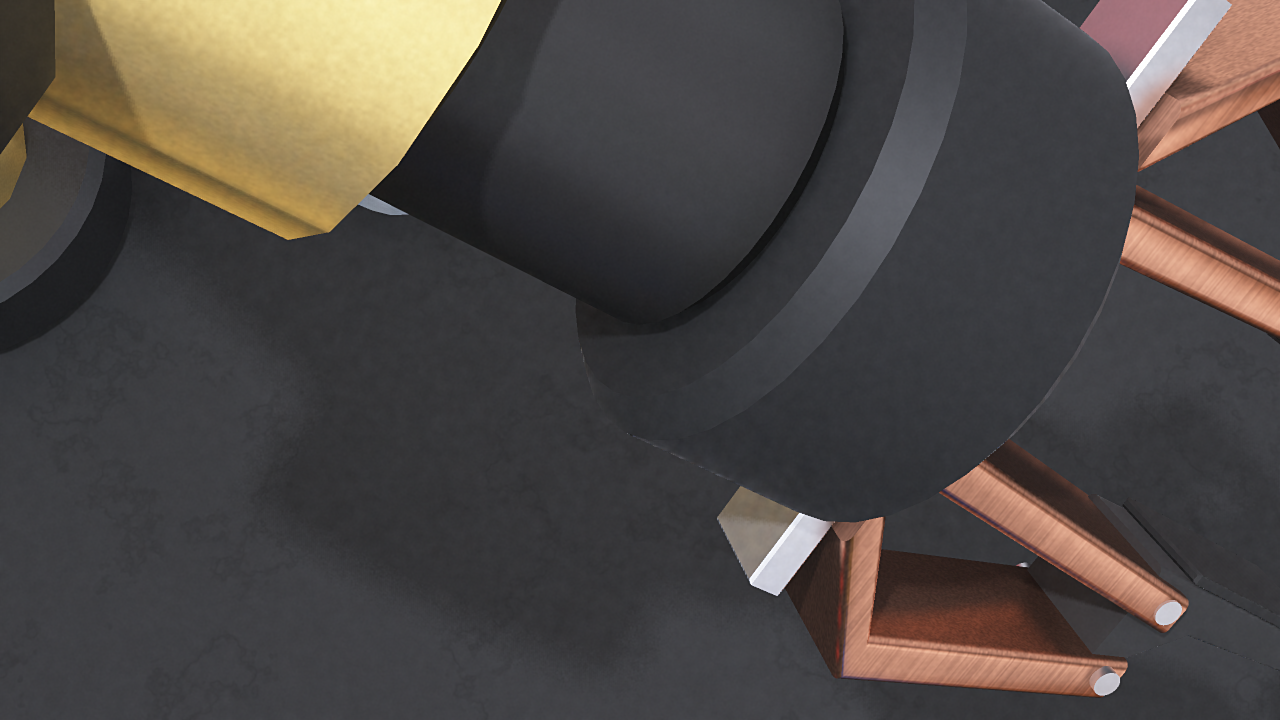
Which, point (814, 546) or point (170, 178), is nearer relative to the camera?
point (170, 178)

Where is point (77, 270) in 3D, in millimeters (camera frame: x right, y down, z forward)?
(-181, -29, 500)

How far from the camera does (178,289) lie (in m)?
0.52

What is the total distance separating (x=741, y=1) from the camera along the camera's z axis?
0.564 feet

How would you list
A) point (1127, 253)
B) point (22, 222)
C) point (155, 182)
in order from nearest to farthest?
1. point (1127, 253)
2. point (22, 222)
3. point (155, 182)

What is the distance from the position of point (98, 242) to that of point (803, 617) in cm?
33.9

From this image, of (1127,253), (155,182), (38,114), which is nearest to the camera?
(38,114)

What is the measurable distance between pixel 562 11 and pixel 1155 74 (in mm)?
84

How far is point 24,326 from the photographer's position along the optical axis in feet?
1.64

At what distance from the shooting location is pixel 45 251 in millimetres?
485

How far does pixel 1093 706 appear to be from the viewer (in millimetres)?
465

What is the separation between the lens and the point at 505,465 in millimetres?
494

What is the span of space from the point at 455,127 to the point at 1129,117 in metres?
0.08

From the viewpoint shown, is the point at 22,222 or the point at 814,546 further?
the point at 22,222

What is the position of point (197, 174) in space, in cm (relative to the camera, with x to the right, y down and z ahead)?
(-4.6, -1.9, 16.2)

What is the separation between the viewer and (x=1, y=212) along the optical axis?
48.9 cm

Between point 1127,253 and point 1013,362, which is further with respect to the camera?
point 1127,253

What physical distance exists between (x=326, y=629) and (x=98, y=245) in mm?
147

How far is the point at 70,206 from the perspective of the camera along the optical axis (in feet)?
1.60

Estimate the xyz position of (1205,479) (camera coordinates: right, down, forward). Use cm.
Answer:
(17.9, 3.8, 49.1)

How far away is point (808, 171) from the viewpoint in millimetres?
178

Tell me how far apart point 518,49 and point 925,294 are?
0.171ft

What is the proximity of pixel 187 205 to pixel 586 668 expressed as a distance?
0.686 ft
